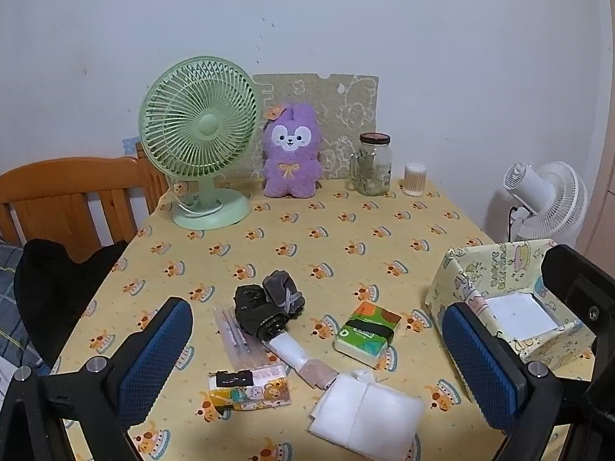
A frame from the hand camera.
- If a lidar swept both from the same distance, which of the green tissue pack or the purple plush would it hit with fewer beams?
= the green tissue pack
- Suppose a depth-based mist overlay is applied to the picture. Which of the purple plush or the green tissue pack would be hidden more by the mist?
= the purple plush
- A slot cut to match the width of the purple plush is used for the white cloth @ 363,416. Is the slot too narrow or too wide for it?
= too wide
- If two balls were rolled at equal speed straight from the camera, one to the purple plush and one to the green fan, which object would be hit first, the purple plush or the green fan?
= the green fan
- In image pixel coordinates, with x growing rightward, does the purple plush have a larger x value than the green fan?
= yes
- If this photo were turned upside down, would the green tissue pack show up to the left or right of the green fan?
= left
